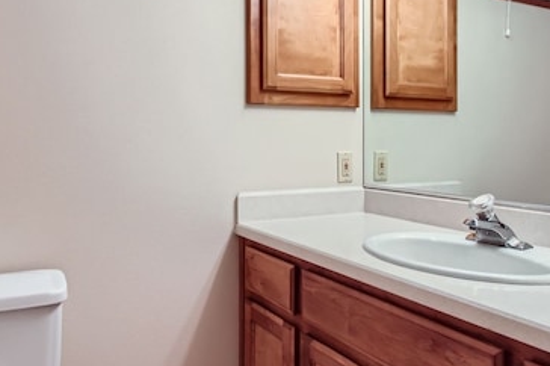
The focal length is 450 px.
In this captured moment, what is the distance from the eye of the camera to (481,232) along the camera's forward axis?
1366mm

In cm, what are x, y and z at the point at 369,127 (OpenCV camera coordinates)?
(37, -23, 192)

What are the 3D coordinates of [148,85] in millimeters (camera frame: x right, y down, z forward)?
(-417, -321, 1427)

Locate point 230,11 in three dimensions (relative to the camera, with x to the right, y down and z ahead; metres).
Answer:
(-0.16, -0.61, 1.57)

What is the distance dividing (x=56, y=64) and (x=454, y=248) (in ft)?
4.29

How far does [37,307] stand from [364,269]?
2.67ft

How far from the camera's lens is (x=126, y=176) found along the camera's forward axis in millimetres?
1414

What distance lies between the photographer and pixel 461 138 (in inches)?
67.6

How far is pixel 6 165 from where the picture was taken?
1.23 meters

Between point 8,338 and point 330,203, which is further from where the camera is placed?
point 330,203

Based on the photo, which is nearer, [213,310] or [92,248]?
[92,248]

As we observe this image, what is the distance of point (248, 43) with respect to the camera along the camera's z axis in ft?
5.27

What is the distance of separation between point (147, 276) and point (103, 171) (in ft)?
1.24

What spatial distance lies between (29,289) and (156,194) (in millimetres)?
499

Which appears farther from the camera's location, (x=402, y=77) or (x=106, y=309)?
(x=402, y=77)

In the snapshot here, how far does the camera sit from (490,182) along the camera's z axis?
159cm

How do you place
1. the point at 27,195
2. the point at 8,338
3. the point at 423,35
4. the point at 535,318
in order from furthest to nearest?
the point at 423,35, the point at 27,195, the point at 8,338, the point at 535,318

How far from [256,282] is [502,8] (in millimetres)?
1214

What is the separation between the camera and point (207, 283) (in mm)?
1598

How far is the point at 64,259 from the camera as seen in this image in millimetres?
1330

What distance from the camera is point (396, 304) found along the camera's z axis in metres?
1.05

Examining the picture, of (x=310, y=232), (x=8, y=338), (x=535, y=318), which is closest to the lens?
(x=535, y=318)

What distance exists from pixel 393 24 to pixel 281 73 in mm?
539
